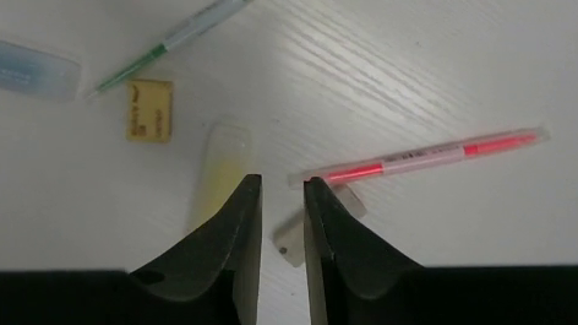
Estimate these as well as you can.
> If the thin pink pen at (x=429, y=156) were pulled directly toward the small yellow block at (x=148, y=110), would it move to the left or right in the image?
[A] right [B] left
B
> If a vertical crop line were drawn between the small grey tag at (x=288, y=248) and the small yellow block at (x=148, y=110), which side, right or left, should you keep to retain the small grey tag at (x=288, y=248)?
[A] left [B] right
B
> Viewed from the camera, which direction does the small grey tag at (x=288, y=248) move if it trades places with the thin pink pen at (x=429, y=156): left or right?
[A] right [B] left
A
